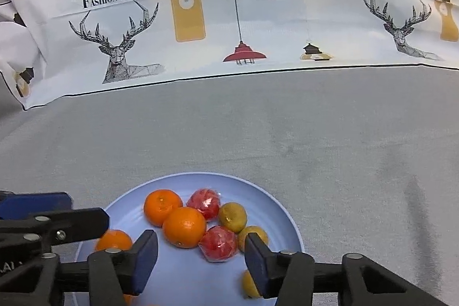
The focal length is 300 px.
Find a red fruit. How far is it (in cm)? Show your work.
Location: (218, 245)
Opposite edges: (204, 255), (233, 233)
Span in pixels = sqrt((233 - 204)^2 + (255 - 233)^2) = 36 px
True span ≈ 3.1 cm
Depth = focal length * true span / span in pixels = 300 * 3.1 / 36 = 25.8 cm
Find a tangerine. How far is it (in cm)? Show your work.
Location: (185, 225)
Opposite edges: (173, 244), (195, 209)
Span in pixels = sqrt((195 - 173)^2 + (244 - 209)^2) = 41 px
True span ≈ 3.7 cm
Depth = focal length * true span / span in pixels = 300 * 3.7 / 41 = 27.1 cm
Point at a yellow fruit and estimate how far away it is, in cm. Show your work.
Location: (232, 216)
Opposite edges: (220, 208), (246, 223)
Span in pixels = sqrt((246 - 220)^2 + (223 - 208)^2) = 30 px
True span ≈ 2.7 cm
Depth = focal length * true span / span in pixels = 300 * 2.7 / 30 = 27.0 cm
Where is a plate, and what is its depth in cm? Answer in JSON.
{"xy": [192, 288], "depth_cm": 23.9}
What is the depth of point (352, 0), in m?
0.485
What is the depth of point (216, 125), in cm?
39.9
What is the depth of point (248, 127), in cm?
38.5
